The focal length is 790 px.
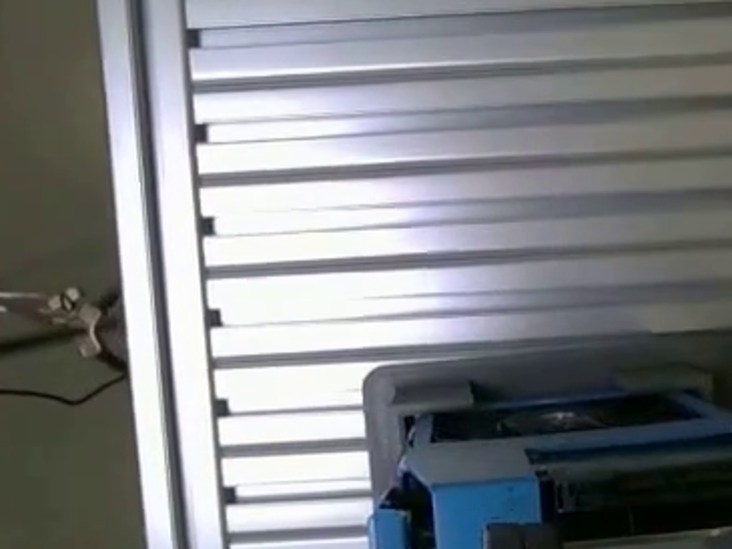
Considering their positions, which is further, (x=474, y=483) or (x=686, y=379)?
(x=686, y=379)

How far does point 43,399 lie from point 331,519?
1.018 metres

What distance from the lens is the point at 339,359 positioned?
1.151 ft

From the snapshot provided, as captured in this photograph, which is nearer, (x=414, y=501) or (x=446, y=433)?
(x=414, y=501)

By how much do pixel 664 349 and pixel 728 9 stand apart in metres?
0.150

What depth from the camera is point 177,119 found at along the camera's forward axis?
358 mm

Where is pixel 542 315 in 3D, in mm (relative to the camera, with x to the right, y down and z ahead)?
(78, 18, 340)

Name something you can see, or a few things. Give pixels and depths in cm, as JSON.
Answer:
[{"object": "disk", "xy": [590, 469], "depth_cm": 19.8}]

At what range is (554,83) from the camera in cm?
33.9

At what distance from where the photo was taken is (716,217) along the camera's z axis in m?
0.331

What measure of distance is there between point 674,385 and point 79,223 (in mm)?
1118

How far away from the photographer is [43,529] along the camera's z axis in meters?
1.254

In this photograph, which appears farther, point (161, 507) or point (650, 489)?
point (161, 507)

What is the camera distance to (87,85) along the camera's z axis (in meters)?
1.258

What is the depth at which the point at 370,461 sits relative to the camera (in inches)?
13.63

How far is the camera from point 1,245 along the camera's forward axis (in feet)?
4.186

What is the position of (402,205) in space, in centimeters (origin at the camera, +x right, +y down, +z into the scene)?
(1.6, -3.0, 34.7)

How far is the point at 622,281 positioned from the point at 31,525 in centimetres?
117.9
